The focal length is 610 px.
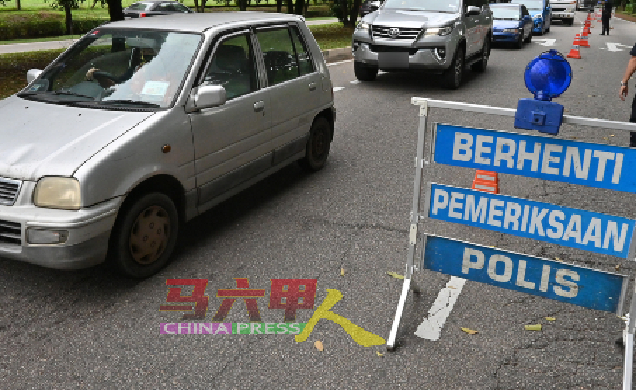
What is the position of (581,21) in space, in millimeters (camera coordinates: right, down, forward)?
(18543, -12175, 42072)

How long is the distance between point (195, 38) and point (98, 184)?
5.23ft

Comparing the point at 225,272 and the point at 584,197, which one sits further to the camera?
the point at 584,197

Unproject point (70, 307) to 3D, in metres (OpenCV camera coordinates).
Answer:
(-1.52, 0.69, 3.82)

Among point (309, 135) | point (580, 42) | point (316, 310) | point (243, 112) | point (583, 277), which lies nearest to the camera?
point (583, 277)

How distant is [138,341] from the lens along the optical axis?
3491 mm

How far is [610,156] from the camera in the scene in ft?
9.49

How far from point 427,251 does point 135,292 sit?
1.90 m

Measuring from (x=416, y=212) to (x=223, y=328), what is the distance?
132 cm

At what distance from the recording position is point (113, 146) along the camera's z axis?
3784 millimetres

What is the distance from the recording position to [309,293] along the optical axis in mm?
4009

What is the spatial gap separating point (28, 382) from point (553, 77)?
3.13 metres

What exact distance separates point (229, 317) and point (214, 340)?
242 millimetres

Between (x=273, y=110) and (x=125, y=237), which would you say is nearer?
(x=125, y=237)

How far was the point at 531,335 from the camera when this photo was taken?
3578 millimetres

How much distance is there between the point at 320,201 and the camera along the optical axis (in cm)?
566

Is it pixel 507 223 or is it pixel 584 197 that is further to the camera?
pixel 584 197

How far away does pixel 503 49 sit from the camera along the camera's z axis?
19065mm

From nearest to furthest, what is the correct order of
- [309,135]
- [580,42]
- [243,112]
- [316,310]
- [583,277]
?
1. [583,277]
2. [316,310]
3. [243,112]
4. [309,135]
5. [580,42]

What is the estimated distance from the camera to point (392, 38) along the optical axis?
10.8 metres

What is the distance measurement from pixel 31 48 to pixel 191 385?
20265 millimetres

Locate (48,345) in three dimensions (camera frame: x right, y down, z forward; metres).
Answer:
(-1.49, 0.83, 3.44)

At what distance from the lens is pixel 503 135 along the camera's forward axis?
10.2 ft
